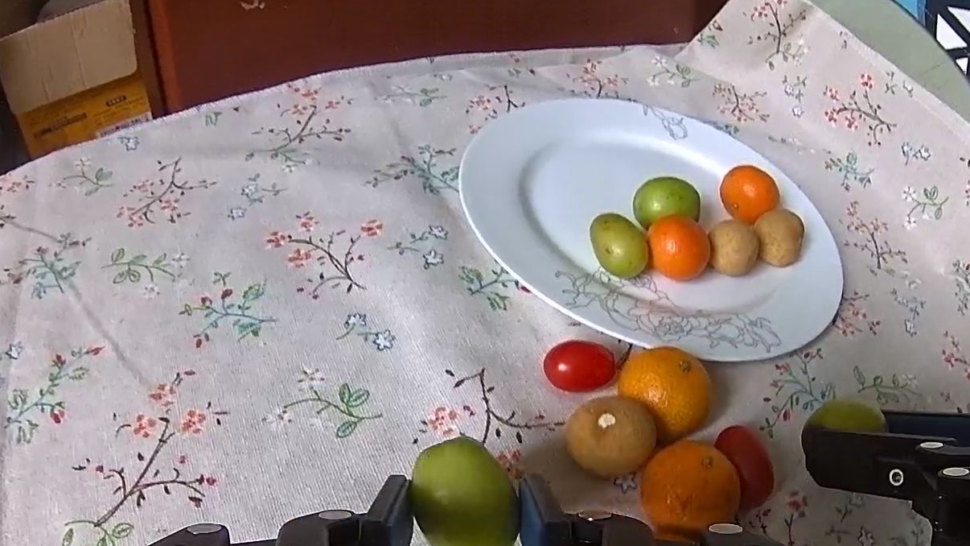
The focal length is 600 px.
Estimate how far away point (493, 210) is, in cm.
27.1
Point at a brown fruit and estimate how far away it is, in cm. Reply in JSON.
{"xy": [610, 435], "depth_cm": 18.5}
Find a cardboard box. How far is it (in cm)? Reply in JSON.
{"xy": [66, 70], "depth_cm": 36.1}
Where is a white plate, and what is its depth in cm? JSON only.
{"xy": [525, 190], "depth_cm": 29.1}
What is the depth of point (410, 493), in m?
0.144
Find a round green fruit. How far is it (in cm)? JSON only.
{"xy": [460, 489], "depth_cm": 14.1}
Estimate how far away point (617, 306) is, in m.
0.239
